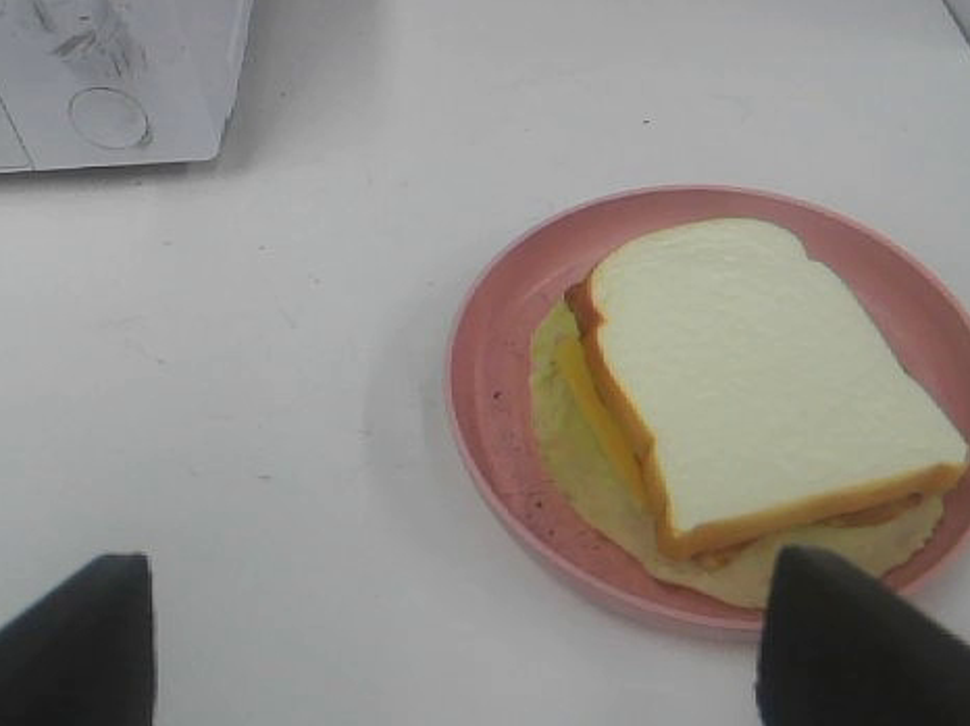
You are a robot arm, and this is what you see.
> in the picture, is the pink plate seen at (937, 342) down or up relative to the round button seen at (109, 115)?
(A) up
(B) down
(B)
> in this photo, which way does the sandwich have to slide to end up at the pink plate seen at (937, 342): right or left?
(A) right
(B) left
(A)
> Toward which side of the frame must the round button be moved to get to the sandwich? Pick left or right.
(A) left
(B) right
(B)
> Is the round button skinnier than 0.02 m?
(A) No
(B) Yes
(A)
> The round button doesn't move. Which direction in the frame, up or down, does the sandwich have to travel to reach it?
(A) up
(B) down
(A)
